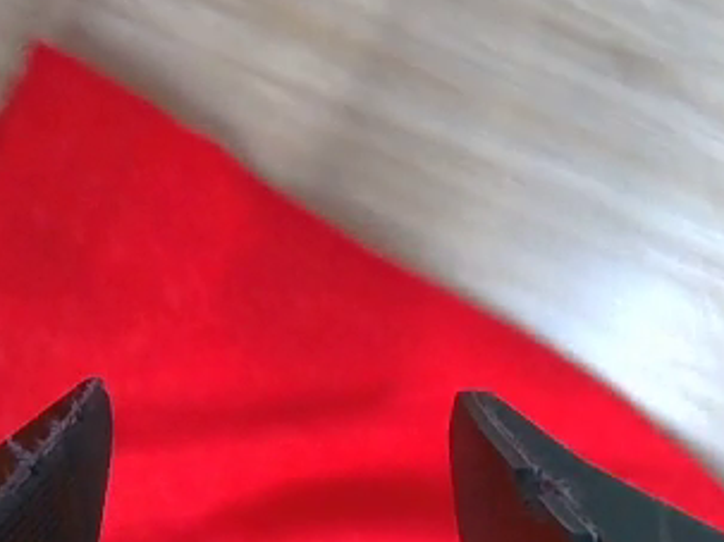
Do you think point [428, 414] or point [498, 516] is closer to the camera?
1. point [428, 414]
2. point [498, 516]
2
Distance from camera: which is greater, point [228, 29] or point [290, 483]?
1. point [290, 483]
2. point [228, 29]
1
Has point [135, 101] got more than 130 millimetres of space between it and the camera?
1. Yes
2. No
1
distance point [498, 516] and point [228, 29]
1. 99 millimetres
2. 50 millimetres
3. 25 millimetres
1
